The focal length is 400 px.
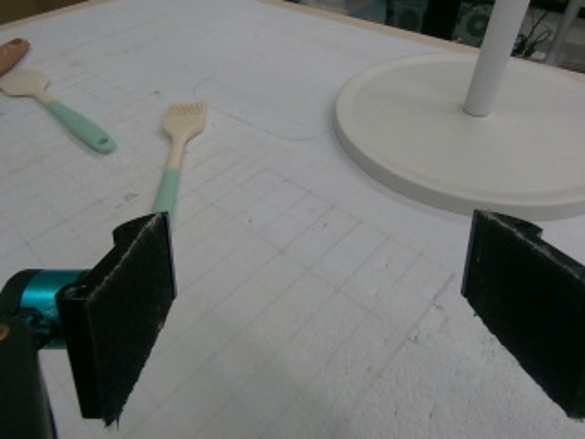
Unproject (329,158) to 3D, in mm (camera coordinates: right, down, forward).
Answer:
(26, -43, 281)

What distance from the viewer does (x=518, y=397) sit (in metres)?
0.163

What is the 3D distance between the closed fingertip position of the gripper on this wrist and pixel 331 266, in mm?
102

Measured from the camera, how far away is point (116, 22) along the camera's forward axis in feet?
1.637

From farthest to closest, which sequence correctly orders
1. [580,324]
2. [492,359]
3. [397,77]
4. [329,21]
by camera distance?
[329,21] → [397,77] → [492,359] → [580,324]

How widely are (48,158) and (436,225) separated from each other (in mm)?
275

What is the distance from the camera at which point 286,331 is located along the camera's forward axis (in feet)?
0.608

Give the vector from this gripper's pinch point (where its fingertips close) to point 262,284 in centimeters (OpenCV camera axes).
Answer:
(-2.0, 2.7, 9.2)

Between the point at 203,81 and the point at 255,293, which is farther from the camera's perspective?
the point at 203,81

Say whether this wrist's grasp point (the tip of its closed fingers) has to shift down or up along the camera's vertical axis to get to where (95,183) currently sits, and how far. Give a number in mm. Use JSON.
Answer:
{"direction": "up", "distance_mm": 30}

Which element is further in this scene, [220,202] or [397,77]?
[397,77]

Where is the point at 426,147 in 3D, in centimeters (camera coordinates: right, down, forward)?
(9.0, -4.8, 26.9)

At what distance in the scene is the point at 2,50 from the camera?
391 mm

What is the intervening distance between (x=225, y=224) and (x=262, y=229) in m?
0.023

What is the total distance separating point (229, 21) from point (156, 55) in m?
0.121

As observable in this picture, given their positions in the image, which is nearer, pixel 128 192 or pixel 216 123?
pixel 128 192

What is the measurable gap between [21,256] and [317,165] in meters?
0.189

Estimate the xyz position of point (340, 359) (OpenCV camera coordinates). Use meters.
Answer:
(0.021, 0.061, 0.175)

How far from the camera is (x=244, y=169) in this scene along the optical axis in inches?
10.78

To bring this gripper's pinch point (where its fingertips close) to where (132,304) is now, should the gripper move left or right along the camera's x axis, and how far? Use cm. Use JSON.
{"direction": "left", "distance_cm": 3.6}

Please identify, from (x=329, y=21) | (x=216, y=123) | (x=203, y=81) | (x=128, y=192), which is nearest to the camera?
(x=128, y=192)

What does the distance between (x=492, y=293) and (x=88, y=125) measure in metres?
0.322

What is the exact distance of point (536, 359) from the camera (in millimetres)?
79

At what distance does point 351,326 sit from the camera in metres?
0.187

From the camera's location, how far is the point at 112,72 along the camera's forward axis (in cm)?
39.2

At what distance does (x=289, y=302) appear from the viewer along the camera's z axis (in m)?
0.196

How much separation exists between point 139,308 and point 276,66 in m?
0.354
